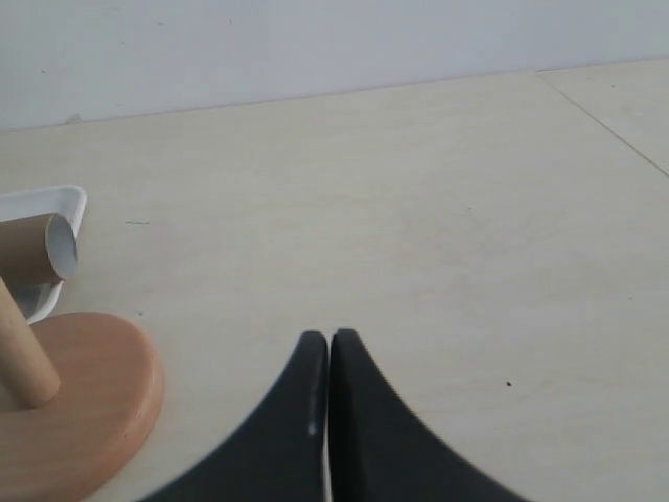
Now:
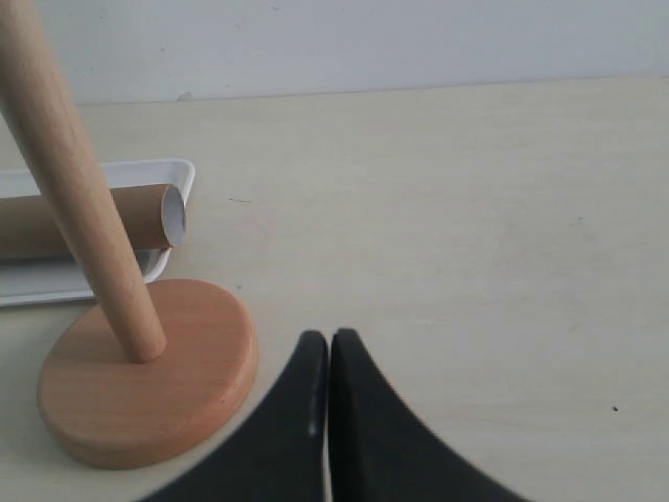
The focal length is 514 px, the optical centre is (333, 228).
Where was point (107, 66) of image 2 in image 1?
out of view
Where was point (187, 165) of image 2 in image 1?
[78, 191]
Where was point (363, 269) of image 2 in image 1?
[269, 280]
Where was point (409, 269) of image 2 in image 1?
[314, 275]
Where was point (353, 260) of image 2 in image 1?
[259, 272]
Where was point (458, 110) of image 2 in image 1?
[354, 115]
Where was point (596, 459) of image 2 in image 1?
[495, 435]
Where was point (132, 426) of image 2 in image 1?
[26, 476]
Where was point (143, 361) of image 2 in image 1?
[35, 406]
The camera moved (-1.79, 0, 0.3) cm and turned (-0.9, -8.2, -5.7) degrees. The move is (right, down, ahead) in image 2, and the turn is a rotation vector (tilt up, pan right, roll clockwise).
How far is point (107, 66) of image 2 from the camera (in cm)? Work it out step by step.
Same point in image 1: out of view, so can't triangulate
Depth by eye ≈ 65.0 cm
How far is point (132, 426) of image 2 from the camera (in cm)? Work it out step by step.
Same point in image 1: (26, 476)
Lens distortion: small
Without the rotation = (26, 476) rotated by (0.9, 8.2, 5.7) degrees = (100, 423)
Parallax in x = 100 - 132 = -32 px
Pixels from centre = 100 - 333 = -233 px
Depth = (focal length · move right - pixels from centre · move ahead) / parallax = (514 · (-1.79) - (-233) · 0.3) / (-32) = (-920.06 - (-69.9)) / (-32) = -850.16 / (-32) = 26.6 cm
